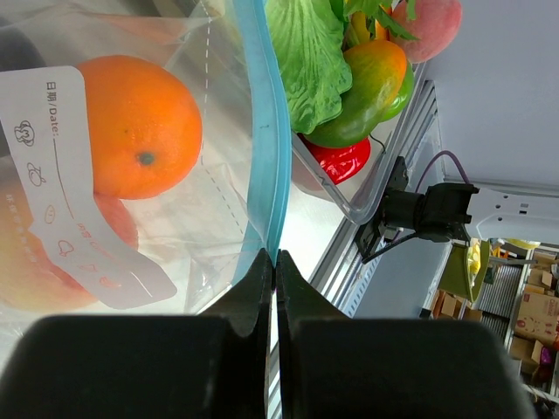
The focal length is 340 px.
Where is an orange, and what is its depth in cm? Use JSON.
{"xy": [144, 120], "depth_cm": 17.3}
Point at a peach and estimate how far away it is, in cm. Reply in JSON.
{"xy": [435, 25], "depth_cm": 37.2}
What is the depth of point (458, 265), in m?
1.20
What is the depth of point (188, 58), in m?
0.24
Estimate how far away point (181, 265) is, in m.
0.29
